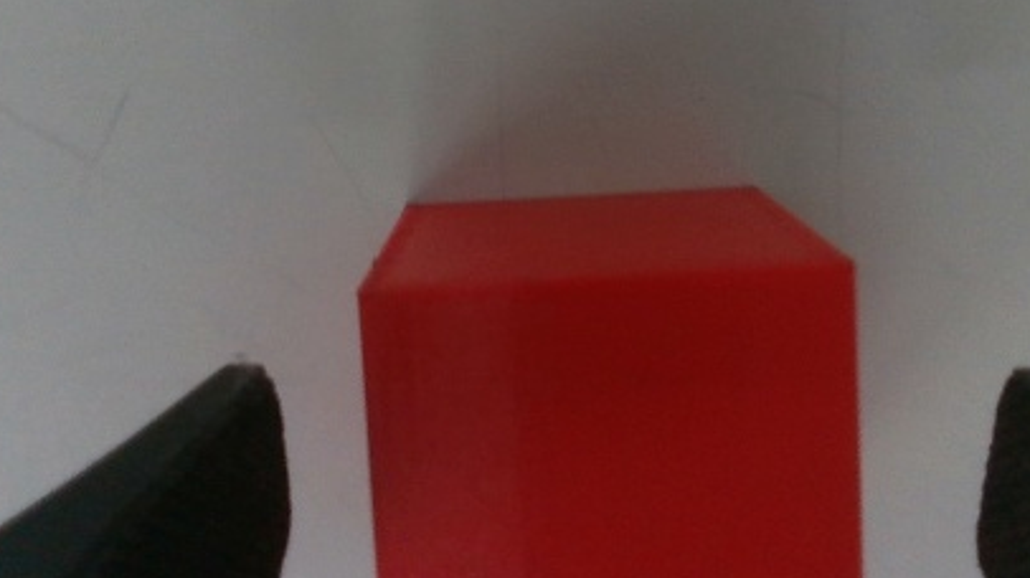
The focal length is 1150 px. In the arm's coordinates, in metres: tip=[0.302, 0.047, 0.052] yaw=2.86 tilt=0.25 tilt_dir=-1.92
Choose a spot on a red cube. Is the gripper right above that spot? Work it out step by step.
Red cube: at (610, 399)
Where the gripper would land: (635, 460)
Gap right in the picture ~ -0.003 m
Gap up in the picture ~ 0.007 m
Picture right, in the arm's axes = (cos(yaw), sin(yaw)) = (cos(2.86), sin(2.86)) = (-0.961, 0.278)
Picture up, in the arm's axes = (-sin(yaw), cos(yaw)) = (-0.278, -0.961)
Move = gap right * picture right + gap up * picture up = -0.003 * (-0.961, 0.278) + 0.007 * (-0.278, -0.961) = (0.001, -0.008) m
Goal = tip + move = (0.302, 0.047) + (0.001, -0.008) = (0.303, 0.039) m
Distance to move = sqrt(0.001**2 + (-0.008)**2) = 0.008 m
Lined up (within 0.02 m)? 0.008 < 0.02, so yes
